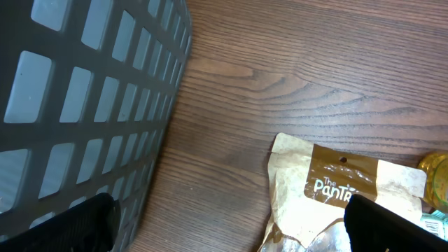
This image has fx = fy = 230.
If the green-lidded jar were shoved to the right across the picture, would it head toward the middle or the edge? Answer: the edge
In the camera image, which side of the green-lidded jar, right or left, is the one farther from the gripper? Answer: right
